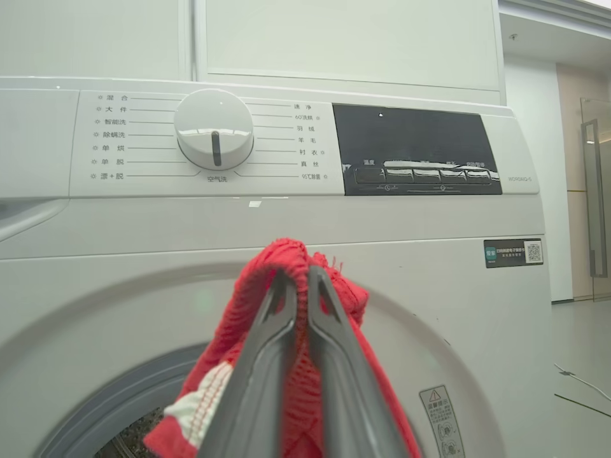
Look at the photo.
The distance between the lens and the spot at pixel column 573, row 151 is 294 cm.
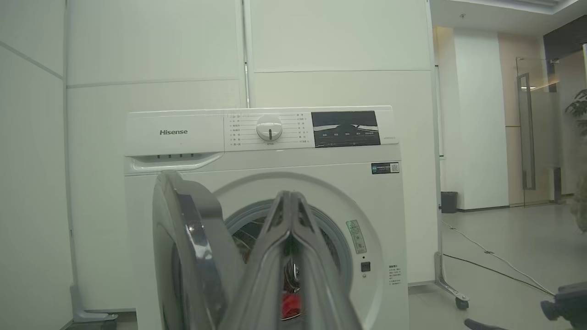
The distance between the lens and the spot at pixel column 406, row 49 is 106 cm.
